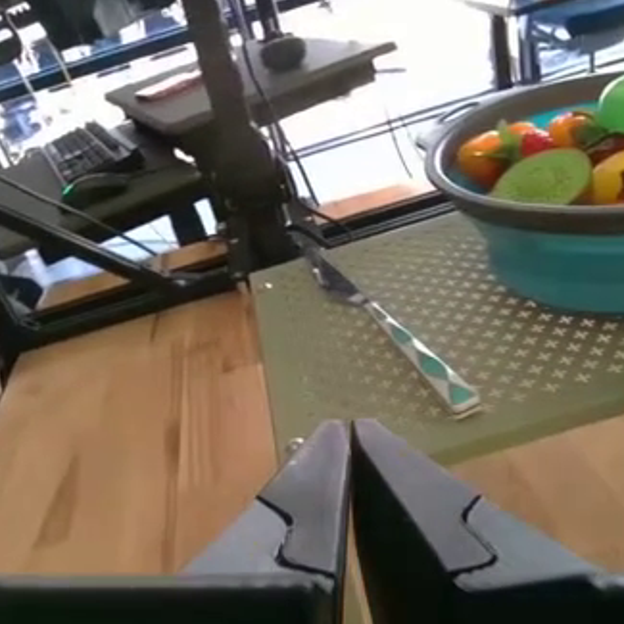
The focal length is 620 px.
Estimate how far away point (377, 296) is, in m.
0.403
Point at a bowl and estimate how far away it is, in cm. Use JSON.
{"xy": [619, 258], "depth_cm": 27.9}
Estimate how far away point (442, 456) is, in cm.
27.9
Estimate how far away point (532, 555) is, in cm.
6.0
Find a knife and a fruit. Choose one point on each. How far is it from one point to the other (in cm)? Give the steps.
Knife: pixel (461, 398), depth ≈ 29.1 cm
Fruit: pixel (546, 179), depth ≈ 30.2 cm
Gap across the image ≈ 11.4 cm
Depth gap = 30.2 − 29.1 = 1.1 cm
Straight-line distance = √(gap across the image² + depth gap²) = √(11.4² + 1.1²) = 11.5 cm
